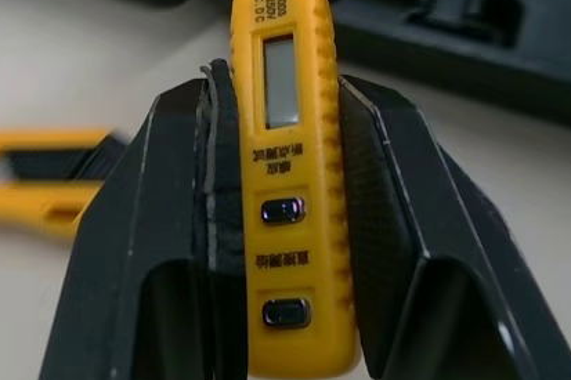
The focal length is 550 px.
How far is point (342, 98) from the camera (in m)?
0.081
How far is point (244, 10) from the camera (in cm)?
9.2
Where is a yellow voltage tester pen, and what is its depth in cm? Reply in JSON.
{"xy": [282, 136], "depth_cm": 7.8}
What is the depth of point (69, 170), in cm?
17.1
